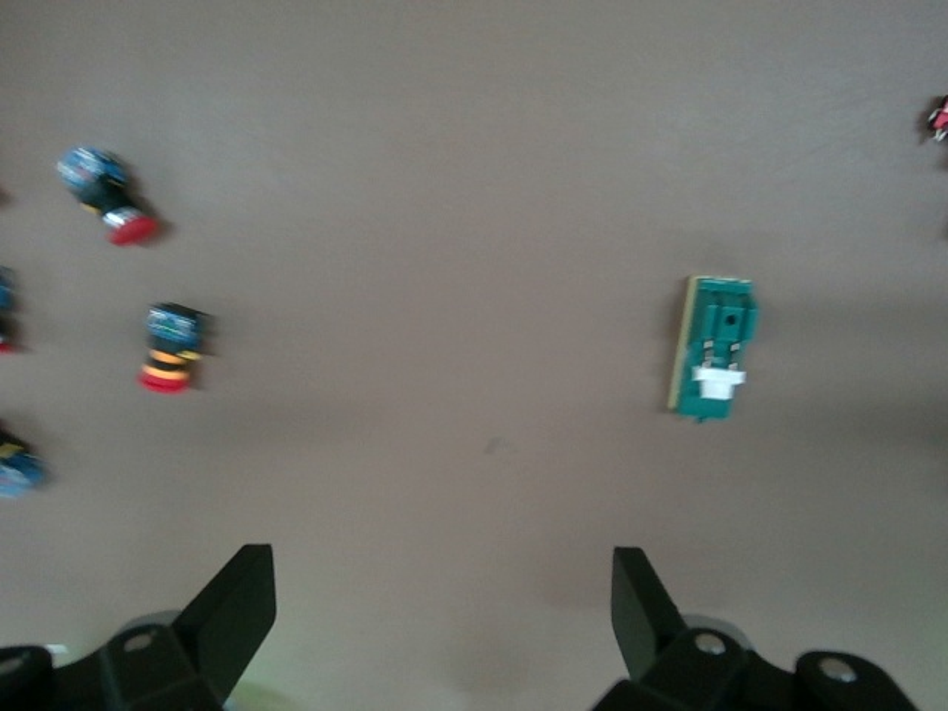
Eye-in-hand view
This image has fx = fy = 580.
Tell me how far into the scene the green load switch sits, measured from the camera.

About 460 millimetres

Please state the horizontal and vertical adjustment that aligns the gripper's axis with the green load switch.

Right by 203 millimetres; up by 68 millimetres

